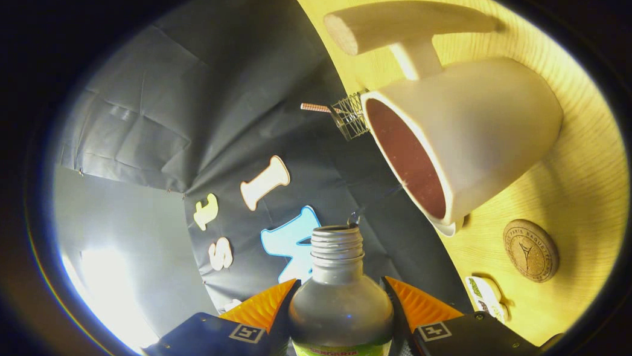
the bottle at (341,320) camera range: 7.0 cm
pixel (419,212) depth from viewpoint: 55.9 cm
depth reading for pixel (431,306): 7.0 cm
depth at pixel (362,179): 68.3 cm
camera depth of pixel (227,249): 90.0 cm
